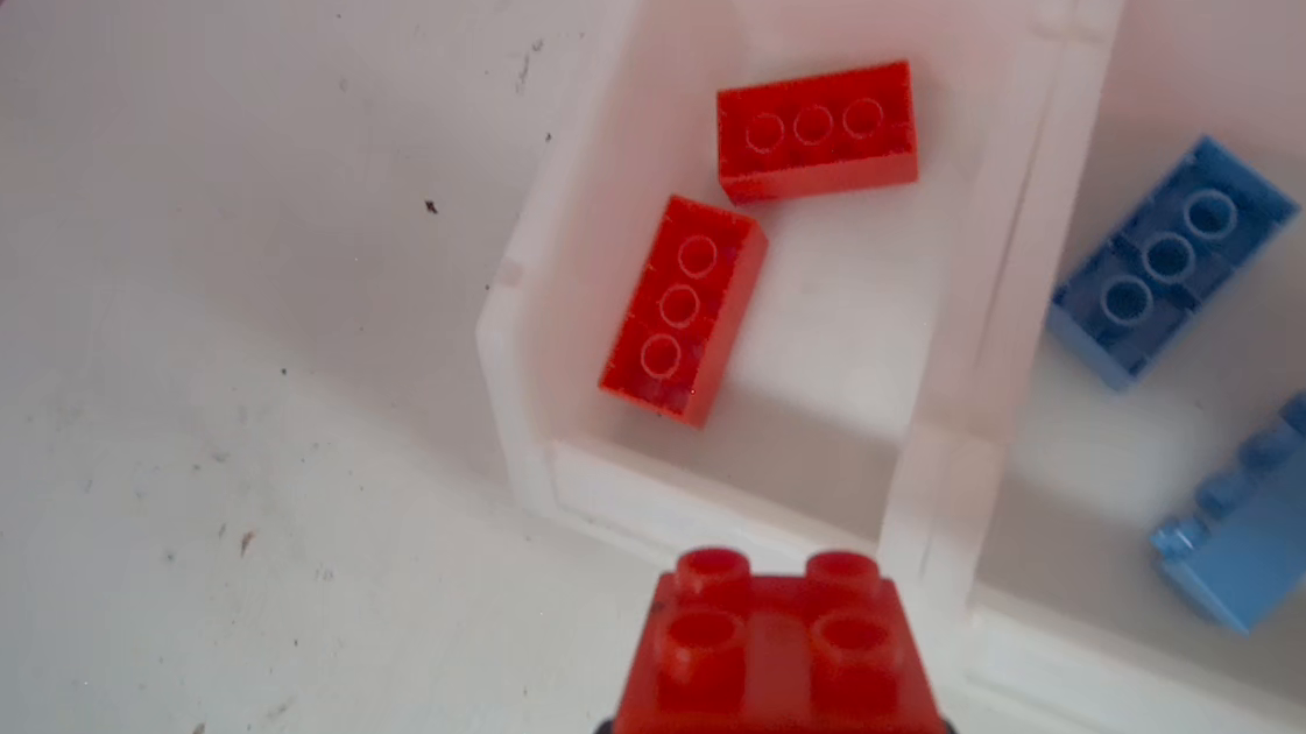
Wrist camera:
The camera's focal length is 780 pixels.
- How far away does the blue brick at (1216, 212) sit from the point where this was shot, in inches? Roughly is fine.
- approx. 9 in
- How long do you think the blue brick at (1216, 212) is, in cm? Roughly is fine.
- approx. 7 cm
